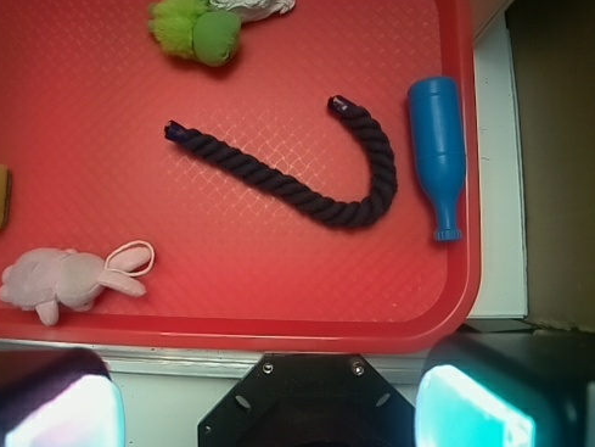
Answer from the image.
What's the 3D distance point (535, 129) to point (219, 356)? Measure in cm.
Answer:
A string stretched from point (535, 129) to point (219, 356) would measure 27.8 centimetres.
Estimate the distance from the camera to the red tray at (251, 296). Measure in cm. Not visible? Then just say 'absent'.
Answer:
The distance between the lens and the red tray at (251, 296) is 28.4 centimetres.
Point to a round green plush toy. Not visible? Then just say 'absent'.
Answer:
(195, 28)
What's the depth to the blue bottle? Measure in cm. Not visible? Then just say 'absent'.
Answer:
The blue bottle has a depth from the camera of 28.0 centimetres.
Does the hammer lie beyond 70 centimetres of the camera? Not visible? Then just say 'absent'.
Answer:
absent
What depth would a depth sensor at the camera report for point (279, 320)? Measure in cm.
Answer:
The distance between the lens and point (279, 320) is 28.4 centimetres.
